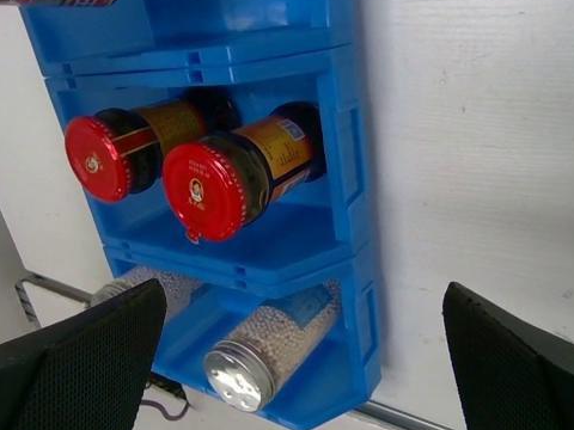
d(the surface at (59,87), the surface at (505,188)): 352 millimetres
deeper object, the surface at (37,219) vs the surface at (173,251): The surface at (37,219)
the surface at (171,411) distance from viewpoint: 765 millimetres
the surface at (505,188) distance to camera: 324 millimetres
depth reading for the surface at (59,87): 390 millimetres
